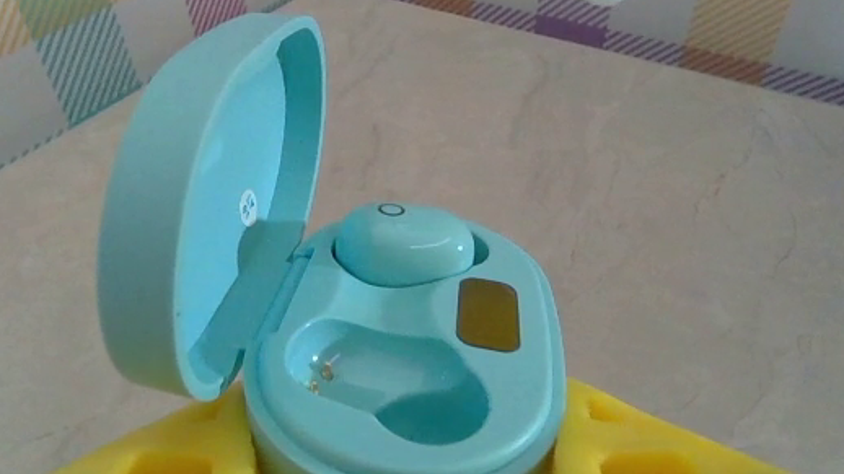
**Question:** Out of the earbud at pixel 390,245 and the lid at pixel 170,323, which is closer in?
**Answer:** lid

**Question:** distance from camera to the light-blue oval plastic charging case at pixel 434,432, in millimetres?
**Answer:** 75

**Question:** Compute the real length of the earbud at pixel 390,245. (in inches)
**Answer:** 0.8

